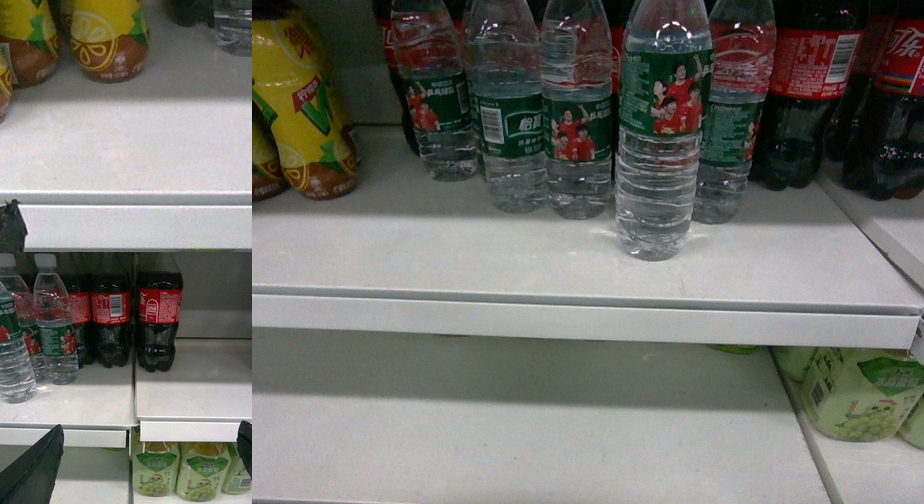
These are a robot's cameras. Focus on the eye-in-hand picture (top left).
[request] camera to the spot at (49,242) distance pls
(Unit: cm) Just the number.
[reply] 33.4
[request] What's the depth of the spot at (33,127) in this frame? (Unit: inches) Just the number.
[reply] 15.4
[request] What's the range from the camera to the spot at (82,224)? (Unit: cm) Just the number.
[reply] 32.8
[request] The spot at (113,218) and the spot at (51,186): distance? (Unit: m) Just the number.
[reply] 0.044
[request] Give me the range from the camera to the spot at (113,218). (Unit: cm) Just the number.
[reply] 32.5
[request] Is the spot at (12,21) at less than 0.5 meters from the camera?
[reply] Yes.
